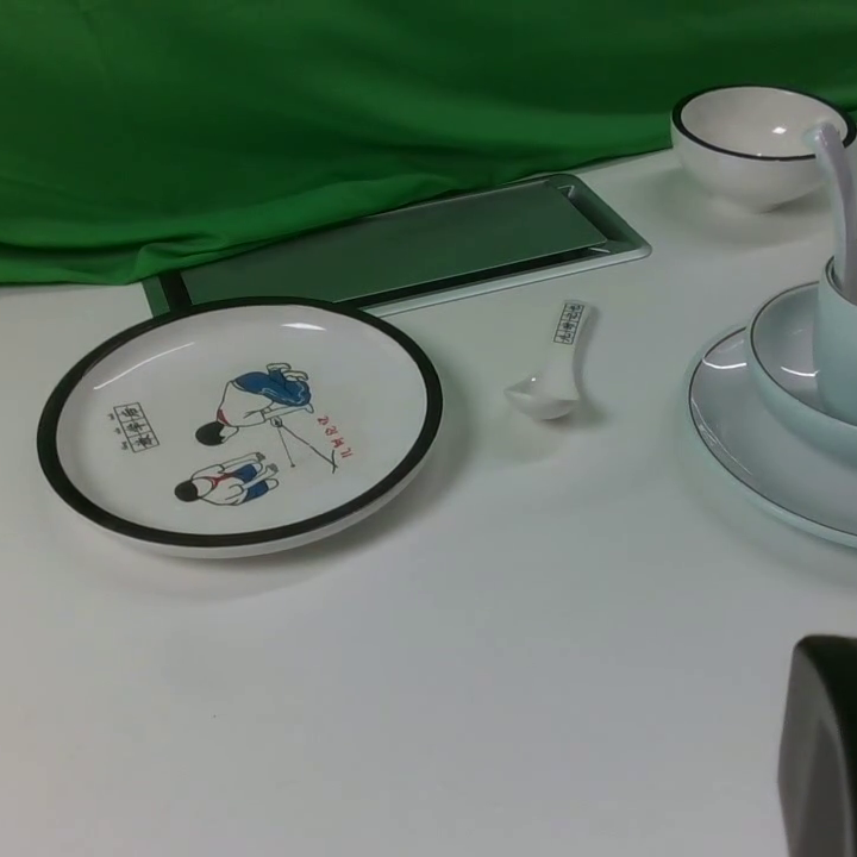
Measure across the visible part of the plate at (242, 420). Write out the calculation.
Physical size ≈ 18.7 cm
Edge pixels: (38, 453), (442, 403)
Size in pixels = √((442 - 38)² + (453 - 403)²) = 407 px
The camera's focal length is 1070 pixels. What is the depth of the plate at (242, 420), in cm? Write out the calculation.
Depth = focal length × physical size / size in pixels = 1070 × 18.7 / 407 = 49.2 cm
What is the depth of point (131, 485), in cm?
49.8
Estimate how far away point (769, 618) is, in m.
0.45
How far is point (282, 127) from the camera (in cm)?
66.1
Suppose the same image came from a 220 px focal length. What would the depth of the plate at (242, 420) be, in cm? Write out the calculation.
Depth = focal length × physical size / size in pixels = 220 × 18.7 / 407 = 10.1 cm
